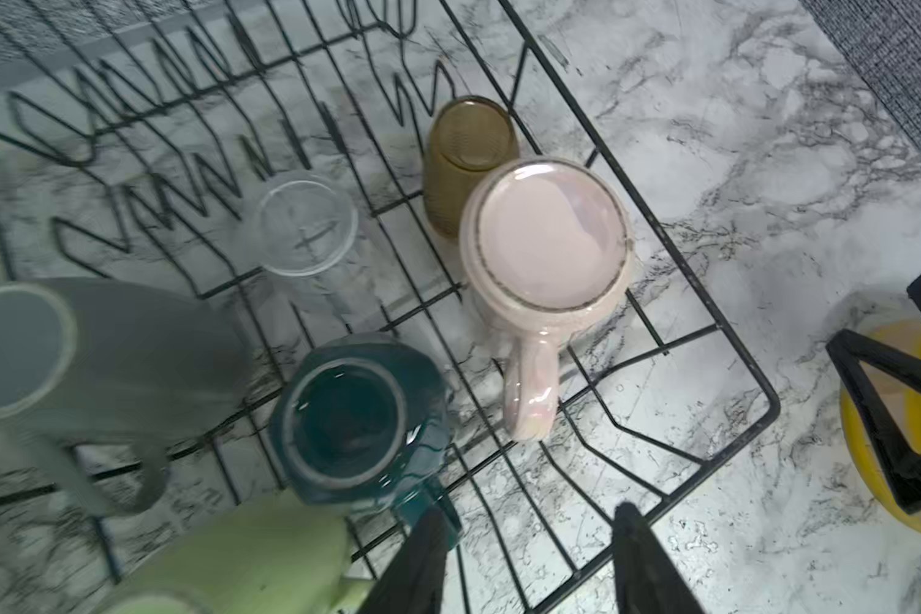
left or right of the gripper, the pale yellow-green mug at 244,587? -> left
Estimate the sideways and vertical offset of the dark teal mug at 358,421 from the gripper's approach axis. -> 0.066 m to the left; 0.031 m down
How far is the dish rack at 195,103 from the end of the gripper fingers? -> 0.400 m
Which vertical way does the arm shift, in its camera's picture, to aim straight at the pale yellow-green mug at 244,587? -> down
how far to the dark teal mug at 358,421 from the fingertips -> 0.098 m
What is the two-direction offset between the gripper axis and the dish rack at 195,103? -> 0.261 m to the left; 0.066 m up
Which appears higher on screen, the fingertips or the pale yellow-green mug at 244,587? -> the fingertips
